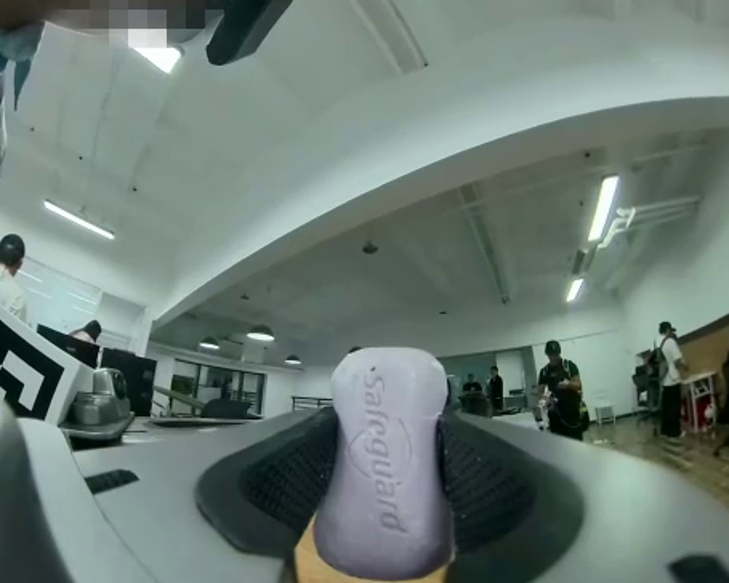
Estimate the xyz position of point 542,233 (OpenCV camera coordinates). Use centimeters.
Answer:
(265.7, -90.5, 304.8)

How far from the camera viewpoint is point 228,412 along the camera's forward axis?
1090 millimetres

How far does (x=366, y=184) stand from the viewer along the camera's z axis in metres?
1.26

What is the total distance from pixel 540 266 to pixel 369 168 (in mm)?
4042

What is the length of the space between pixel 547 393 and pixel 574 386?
319mm

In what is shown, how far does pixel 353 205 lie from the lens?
1.32 metres

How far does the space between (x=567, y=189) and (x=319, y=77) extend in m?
3.01

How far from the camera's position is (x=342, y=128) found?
1.70 m

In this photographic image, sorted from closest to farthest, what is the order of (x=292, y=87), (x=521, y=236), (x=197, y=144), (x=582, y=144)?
(x=582, y=144) < (x=292, y=87) < (x=197, y=144) < (x=521, y=236)

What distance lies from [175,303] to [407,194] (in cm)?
340.8

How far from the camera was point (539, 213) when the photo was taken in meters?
2.74

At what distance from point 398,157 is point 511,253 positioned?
329.3 cm

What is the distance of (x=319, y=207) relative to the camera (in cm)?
145.7

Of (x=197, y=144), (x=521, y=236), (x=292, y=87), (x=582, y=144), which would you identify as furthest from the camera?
(x=521, y=236)

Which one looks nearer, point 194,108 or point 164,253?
point 194,108

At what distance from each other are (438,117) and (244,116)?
6.556 feet

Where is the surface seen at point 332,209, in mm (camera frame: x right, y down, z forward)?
(-188, -476, 1363)

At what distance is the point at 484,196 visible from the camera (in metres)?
2.59

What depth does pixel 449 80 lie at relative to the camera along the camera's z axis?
119.5 cm

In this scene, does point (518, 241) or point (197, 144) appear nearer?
point (197, 144)

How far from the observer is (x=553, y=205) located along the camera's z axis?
2557 mm

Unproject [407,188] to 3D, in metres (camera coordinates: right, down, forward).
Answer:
(0.217, -0.536, 1.183)
